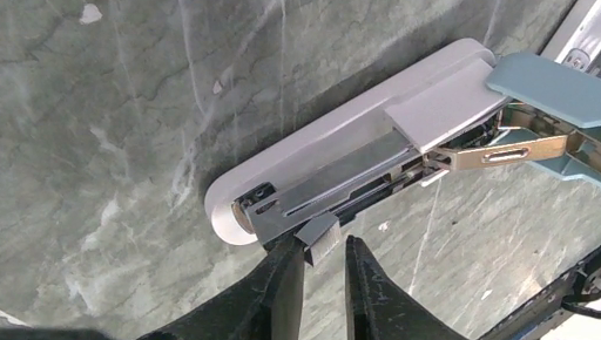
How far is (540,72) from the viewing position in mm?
145

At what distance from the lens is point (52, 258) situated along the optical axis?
14.4 cm

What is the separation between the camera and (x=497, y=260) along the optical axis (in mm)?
308

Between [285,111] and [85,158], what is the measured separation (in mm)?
56

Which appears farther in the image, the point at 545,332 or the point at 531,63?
the point at 545,332

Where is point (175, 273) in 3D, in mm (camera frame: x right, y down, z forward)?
(-41, 35, 172)

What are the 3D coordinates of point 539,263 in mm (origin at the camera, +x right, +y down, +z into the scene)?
(173, 68, 352)

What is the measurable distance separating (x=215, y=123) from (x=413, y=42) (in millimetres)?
67

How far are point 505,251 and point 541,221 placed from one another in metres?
0.030

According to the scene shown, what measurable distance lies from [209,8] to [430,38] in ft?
0.246

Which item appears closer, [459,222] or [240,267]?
[240,267]

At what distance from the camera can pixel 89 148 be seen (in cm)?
12.9

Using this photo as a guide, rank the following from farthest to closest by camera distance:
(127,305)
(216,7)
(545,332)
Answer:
(545,332), (127,305), (216,7)

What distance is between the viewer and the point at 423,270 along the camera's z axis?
264mm

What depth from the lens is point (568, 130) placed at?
144 millimetres

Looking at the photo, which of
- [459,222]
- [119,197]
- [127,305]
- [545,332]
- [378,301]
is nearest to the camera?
[378,301]

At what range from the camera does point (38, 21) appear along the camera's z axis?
10.7cm

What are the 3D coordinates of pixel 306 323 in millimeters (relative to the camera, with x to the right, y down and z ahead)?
(3, 72, 237)

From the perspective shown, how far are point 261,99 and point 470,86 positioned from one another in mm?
63

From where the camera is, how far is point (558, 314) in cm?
45.3

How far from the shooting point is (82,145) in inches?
5.04

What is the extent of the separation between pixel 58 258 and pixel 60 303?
0.76 inches

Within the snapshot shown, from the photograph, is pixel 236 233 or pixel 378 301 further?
pixel 236 233
